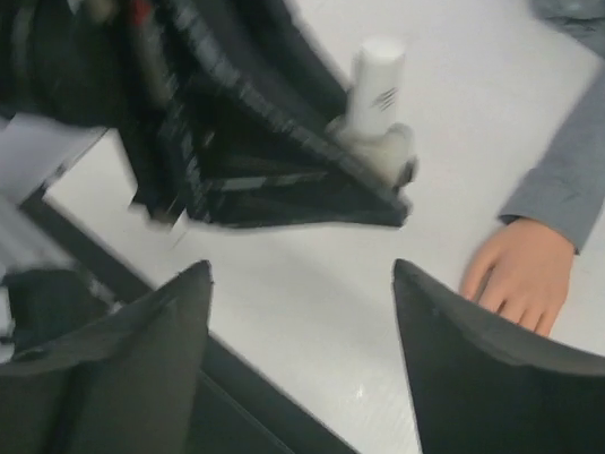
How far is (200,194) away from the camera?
158 mm

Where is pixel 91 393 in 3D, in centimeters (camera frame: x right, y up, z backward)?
(-3.1, -2.5, -6.6)

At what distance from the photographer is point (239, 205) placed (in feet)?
0.564

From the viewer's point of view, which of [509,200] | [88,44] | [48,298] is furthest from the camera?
[509,200]

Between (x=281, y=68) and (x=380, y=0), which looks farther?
(x=380, y=0)

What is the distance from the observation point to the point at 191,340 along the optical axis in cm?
12.4

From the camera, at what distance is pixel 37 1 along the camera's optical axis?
0.474ft

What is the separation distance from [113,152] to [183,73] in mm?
524

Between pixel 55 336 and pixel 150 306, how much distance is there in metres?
0.284

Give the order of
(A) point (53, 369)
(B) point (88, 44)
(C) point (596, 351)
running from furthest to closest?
(C) point (596, 351) > (B) point (88, 44) > (A) point (53, 369)

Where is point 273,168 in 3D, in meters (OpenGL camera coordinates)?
(-0.011, 0.021, -0.159)

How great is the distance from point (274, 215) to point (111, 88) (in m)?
0.073

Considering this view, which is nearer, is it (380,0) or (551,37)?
(551,37)

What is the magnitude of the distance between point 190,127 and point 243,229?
0.165 ft

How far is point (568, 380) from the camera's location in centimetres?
5.3

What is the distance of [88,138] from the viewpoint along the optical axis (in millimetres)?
625

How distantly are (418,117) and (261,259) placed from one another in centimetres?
26.2

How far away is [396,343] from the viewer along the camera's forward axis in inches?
16.98

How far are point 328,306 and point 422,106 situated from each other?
280 mm

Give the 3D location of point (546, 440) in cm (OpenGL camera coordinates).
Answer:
(3.4, -2.9, -6.0)

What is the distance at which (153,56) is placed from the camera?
12.3 centimetres

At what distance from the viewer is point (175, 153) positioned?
0.481ft

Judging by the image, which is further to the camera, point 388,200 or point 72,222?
point 72,222
